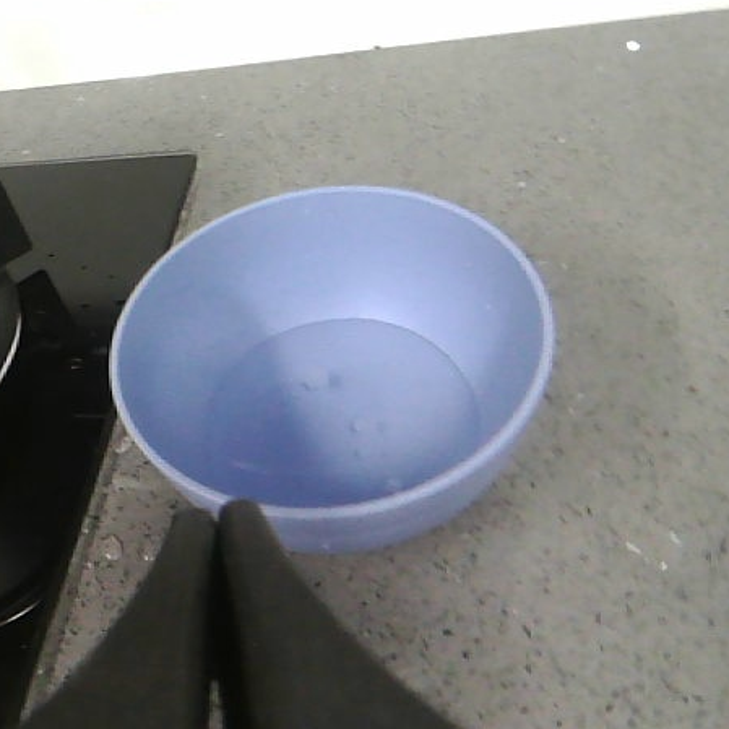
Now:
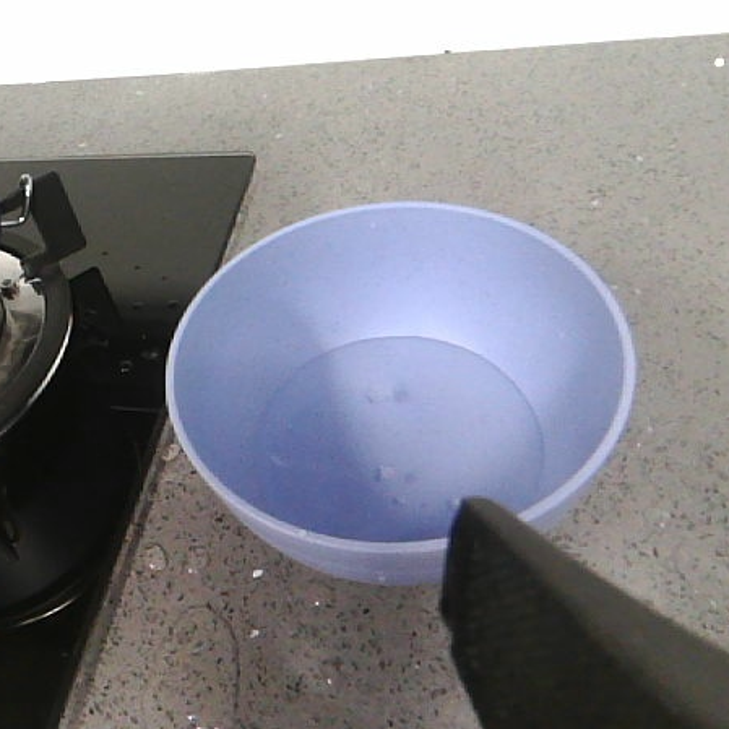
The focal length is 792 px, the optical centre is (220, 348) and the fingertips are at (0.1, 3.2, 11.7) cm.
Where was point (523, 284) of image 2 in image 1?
[451, 261]
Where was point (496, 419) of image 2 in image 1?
[433, 392]
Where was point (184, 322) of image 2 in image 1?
[125, 313]
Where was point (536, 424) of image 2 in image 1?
[471, 394]
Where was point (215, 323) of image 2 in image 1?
[157, 313]
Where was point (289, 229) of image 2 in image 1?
[225, 218]
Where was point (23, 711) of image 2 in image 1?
out of view
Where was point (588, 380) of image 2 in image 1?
[515, 349]
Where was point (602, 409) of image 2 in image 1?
[526, 375]
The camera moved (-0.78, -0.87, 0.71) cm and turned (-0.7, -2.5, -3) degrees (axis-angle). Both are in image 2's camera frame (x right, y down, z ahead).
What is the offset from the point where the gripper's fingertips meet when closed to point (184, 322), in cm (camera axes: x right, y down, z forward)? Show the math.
Same point in image 1: (125, 313)
Lens distortion: small
Without the rotation = (125, 313) rotated by (0.7, 2.5, 3) degrees = (162, 299)
Shift in y = 299 - 322 = -23 px
Pixels from centre = 299 - 348 = -49 px
Depth = (focal length * move down - pixels from centre * move ahead) / shift = (792 * (-0.87) - (-49) * 0.71) / (-23) = (-689.04 - (-34.79)) / (-23) = -654.25 / (-23) = 28.4 cm
Right of the camera = (x - centre x) * depth / focal length = (184 - 220) * 28.4 / 792 = -1.3 cm
Down from the camera = (y - centre y) * depth / focal length = (322 - 348) * 28.4 / 792 = -0.9 cm
Offset = (right, down, depth) - fingertips = (-1.3, -0.9, 28.4) - (0.1, 3.2, 11.7) = (-1.4, -4.1, 16.7) cm
Would closing now pinch that exact spot? no
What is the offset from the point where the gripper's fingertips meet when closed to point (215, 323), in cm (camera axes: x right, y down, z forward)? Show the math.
Same point in image 1: (157, 313)
Lens distortion: small
Without the rotation = (157, 313) rotated by (0.7, 2.5, 3) degrees = (194, 301)
Shift in y = 301 - 323 = -22 px
Pixels from centre = 301 - 348 = -47 px
Depth = (focal length * move down - pixels from centre * move ahead) / shift = (792 * (-0.87) - (-47) * 0.71) / (-22) = (-689.04 - (-33.37)) / (-22) = -655.67 / (-22) = 29.8 cm
Right of the camera = (x - centre x) * depth / focal length = (215 - 220) * 29.8 / 792 = -0.2 cm
Down from the camera = (y - centre y) * depth / focal length = (323 - 348) * 29.8 / 792 = -0.9 cm
Offset = (right, down, depth) - fingertips = (-0.2, -0.9, 29.8) - (0.1, 3.2, 11.7) = (-0.3, -4.1, 18.1) cm
Would closing now pinch that exact spot? no
